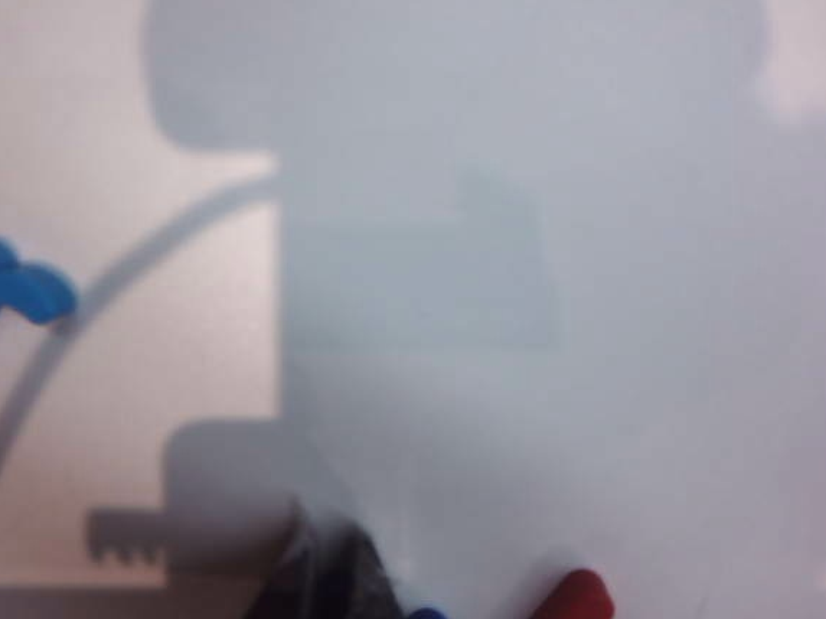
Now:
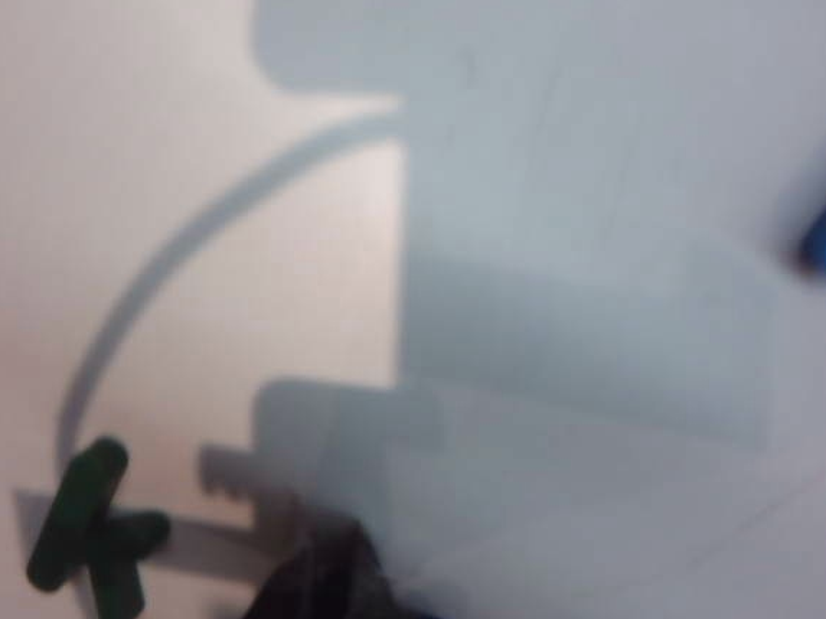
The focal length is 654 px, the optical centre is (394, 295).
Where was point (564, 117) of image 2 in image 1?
out of view
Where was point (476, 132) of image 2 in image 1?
out of view
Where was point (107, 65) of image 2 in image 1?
out of view
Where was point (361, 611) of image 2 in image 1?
on the gripper
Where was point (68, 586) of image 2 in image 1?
out of view
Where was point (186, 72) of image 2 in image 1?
out of view
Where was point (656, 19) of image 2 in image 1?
out of view
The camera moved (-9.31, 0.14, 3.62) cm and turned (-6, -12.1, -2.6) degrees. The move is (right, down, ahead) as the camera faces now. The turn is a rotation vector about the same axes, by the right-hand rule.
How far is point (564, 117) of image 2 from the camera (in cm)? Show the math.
Same point in image 1: out of view, so can't triangulate
Depth by eye ≈ 7.5 cm
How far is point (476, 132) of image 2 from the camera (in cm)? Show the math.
Same point in image 1: out of view, so can't triangulate
Depth by eye ≈ 7.8 cm
